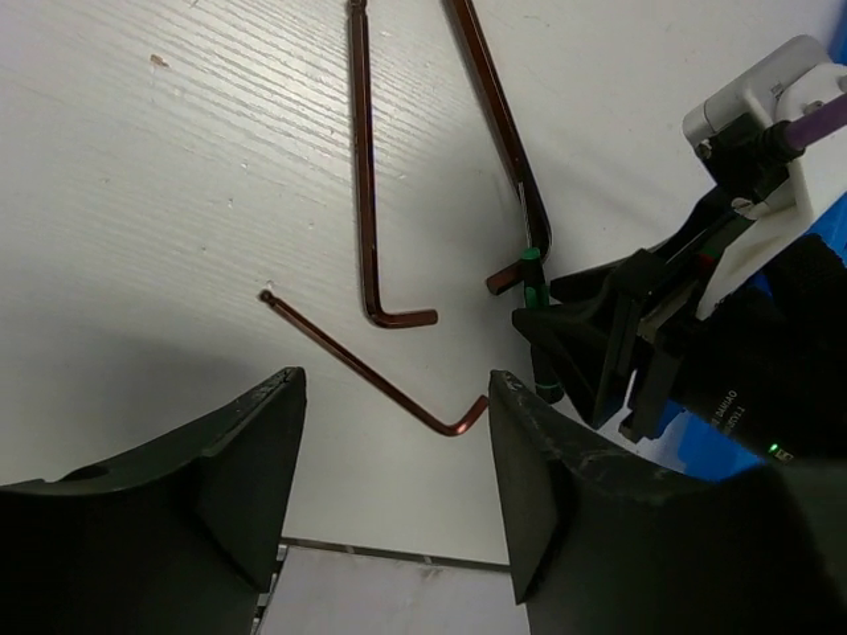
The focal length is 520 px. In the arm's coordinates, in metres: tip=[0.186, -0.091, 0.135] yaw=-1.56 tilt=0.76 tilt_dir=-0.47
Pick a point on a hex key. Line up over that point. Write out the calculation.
Hex key: at (283, 310)
Where the gripper would land: (303, 304)
Gap right in the image ≈ -0.010 m
Gap up in the image ≈ -0.002 m
Image right, in the arm's axes = (cos(yaw), sin(yaw)) = (cos(-1.56), sin(-1.56)) = (0.011, -1.000)
Image up, in the arm's axes = (-sin(yaw), cos(yaw)) = (1.000, 0.011)
Move = gap right × image right + gap up × image up = -0.010 × (0.011, -1.000) + (-0.002) × (1.000, 0.011) = (-0.002, 0.010) m
Target = tip + move = (0.186, -0.091) + (-0.002, 0.010) = (0.184, -0.081) m
Length of the move = √((-0.002)² + 0.010²) = 0.010 m
Already lined up (within 0.02 m)? 0.010 < 0.02, so yes
